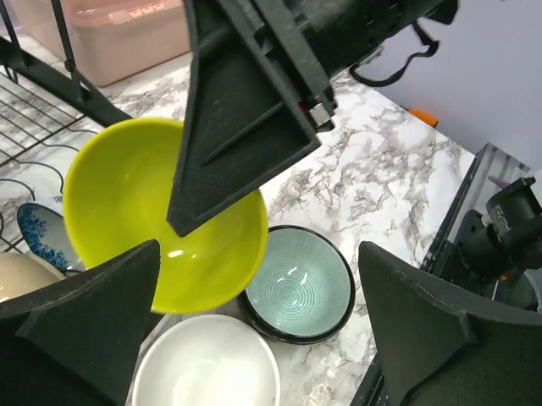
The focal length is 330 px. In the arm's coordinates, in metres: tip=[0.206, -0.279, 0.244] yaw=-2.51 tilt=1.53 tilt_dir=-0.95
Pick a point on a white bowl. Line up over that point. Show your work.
White bowl: pixel (212, 361)
Where the gripper would land: (242, 287)
Error right in the image ≈ 0.001 m
Error up in the image ≈ 0.001 m
Image right, in the arm's axes = (cos(yaw), sin(yaw)) = (cos(-2.51), sin(-2.51)) = (-0.807, -0.590)
Image up, in the arm's axes = (-sin(yaw), cos(yaw)) = (0.590, -0.807)
Move = error right × image right + error up × image up = 0.001 × (-0.807, -0.590) + 0.001 × (0.590, -0.807) = (0.000, -0.001) m
Target = tip + move = (0.206, -0.279) + (0.000, -0.001) = (0.206, -0.280) m
Distance to move = √(0.000² + (-0.001)²) = 0.001 m
Already lined up (within 0.02 m)? 0.001 < 0.02, so yes
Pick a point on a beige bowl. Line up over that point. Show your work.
Beige bowl: pixel (25, 272)
Where the gripper would land: (242, 287)
Error right in the image ≈ -0.143 m
Error up in the image ≈ 0.029 m
Image right, in the arm's axes = (cos(yaw), sin(yaw)) = (cos(-2.51), sin(-2.51)) = (-0.807, -0.590)
Image up, in the arm's axes = (-sin(yaw), cos(yaw)) = (0.590, -0.807)
Move = error right × image right + error up × image up = -0.143 × (-0.807, -0.590) + 0.029 × (0.590, -0.807) = (0.133, 0.061) m
Target = tip + move = (0.206, -0.279) + (0.133, 0.061) = (0.339, -0.218) m
Distance to move = √(0.133² + 0.061²) = 0.146 m
Already lined up (within 0.02 m)? 0.146 ≥ 0.02, so no
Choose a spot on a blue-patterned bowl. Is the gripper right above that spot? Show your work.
Blue-patterned bowl: pixel (40, 223)
Where the gripper would land: (242, 287)
Error right in the image ≈ -0.171 m
Error up in the image ≈ 0.094 m
Image right, in the arm's axes = (cos(yaw), sin(yaw)) = (cos(-2.51), sin(-2.51)) = (-0.807, -0.590)
Image up, in the arm's axes = (-sin(yaw), cos(yaw)) = (0.590, -0.807)
Move = error right × image right + error up × image up = -0.171 × (-0.807, -0.590) + 0.094 × (0.590, -0.807) = (0.193, 0.025) m
Target = tip + move = (0.206, -0.279) + (0.193, 0.025) = (0.399, -0.254) m
Distance to move = √(0.193² + 0.025²) = 0.195 m
Lined up (within 0.02 m)? 0.195 ≥ 0.02, so no
